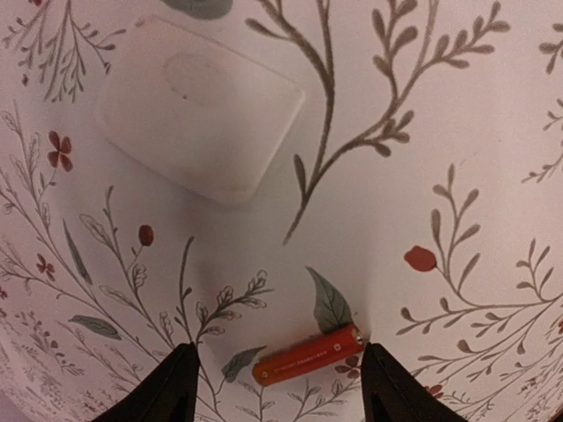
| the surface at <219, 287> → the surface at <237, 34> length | 7 cm |
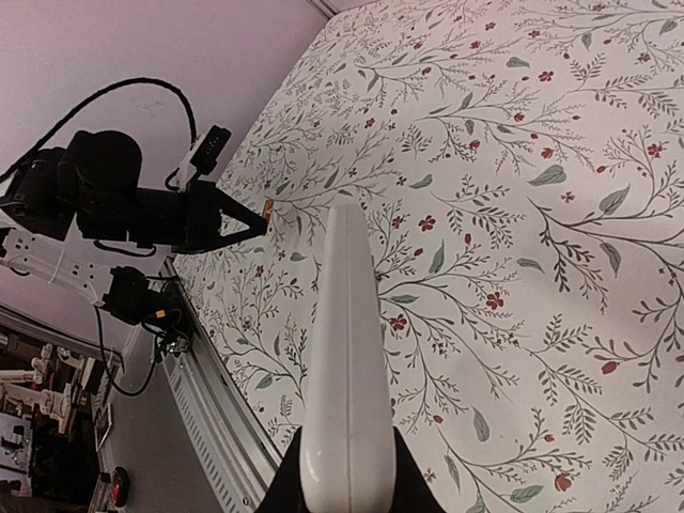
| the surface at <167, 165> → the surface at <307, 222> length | 46 cm |
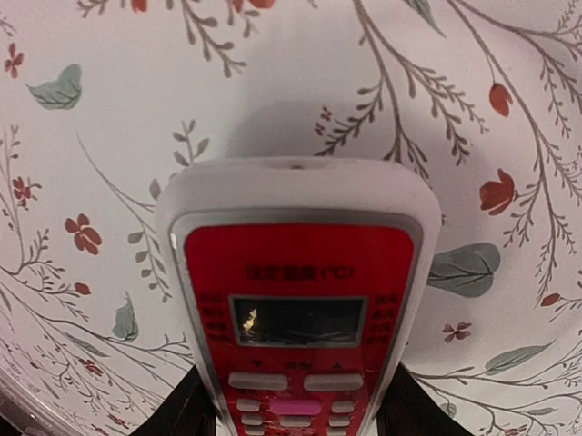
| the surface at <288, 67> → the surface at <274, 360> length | 7 cm |
